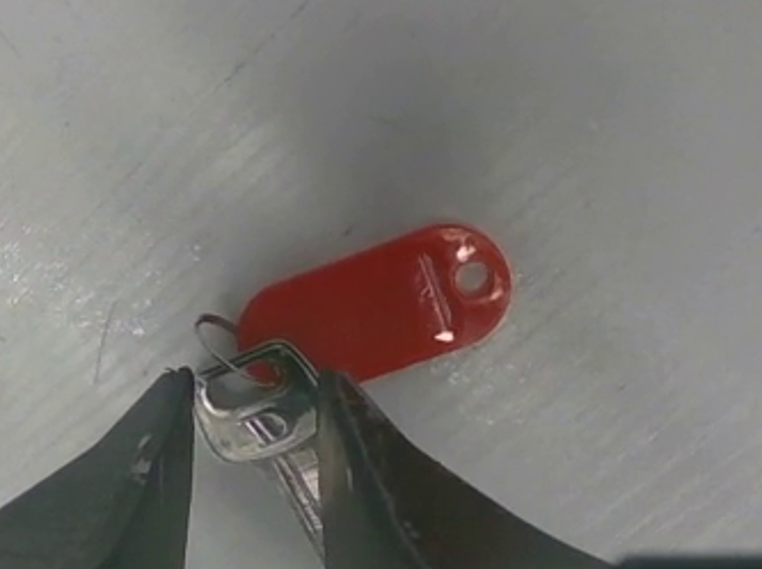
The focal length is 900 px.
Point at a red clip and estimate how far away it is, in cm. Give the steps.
Location: (429, 291)
Endpoints: (294, 343), (506, 264)
Size in pixels = sqrt((506 - 294)^2 + (343 - 264)^2) = 226 px
Actual size ≈ 3.9 cm
Distance from the camera = focal length * actual size / size in pixels = 900 * 3.9 / 226 = 15.5 cm
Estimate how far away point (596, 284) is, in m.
0.153
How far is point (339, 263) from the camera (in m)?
0.153
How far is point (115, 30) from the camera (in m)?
0.152
